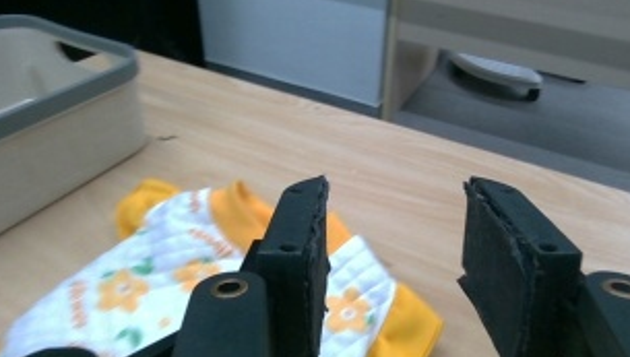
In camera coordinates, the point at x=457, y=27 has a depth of 1273 mm.
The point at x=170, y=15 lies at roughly 1254 mm from the camera.
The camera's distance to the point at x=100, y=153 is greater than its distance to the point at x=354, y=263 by 125 mm.
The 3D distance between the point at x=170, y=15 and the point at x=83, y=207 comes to 1011 mm.
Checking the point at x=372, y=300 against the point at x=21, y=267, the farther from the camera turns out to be the point at x=21, y=267.
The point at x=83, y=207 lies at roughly 378 mm from the camera.
